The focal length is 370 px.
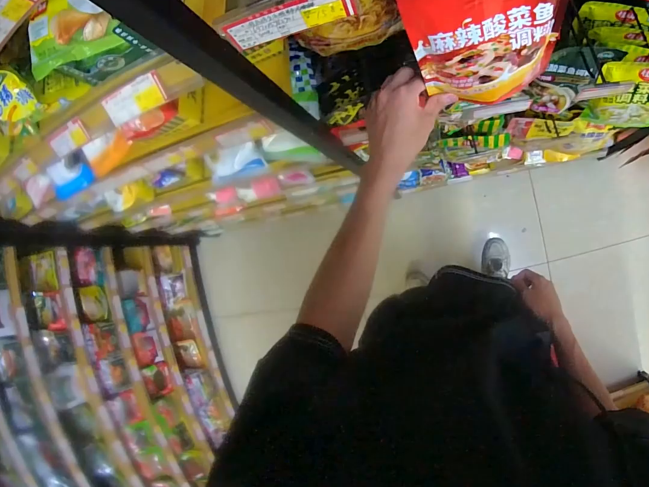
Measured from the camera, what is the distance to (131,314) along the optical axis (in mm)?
1322

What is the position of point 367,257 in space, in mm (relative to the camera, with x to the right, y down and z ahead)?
(51, 16, 437)

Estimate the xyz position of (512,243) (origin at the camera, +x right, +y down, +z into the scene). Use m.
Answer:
(0.761, 0.010, 1.379)

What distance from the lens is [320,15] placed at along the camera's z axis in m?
0.227

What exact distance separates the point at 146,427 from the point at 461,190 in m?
1.572

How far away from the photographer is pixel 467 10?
0.275m

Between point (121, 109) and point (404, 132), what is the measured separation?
1.120 ft

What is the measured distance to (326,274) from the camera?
44.2 centimetres

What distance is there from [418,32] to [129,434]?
1423 millimetres

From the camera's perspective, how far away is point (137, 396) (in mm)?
1180

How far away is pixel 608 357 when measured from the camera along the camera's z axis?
123.8 cm

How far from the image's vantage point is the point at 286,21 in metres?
0.230

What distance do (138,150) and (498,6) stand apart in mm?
568

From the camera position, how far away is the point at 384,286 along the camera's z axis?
1.495 meters

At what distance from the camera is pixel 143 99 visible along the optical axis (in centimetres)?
34.8

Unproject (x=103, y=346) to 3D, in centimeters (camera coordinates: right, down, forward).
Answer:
(-85.5, 39.4, 117.8)
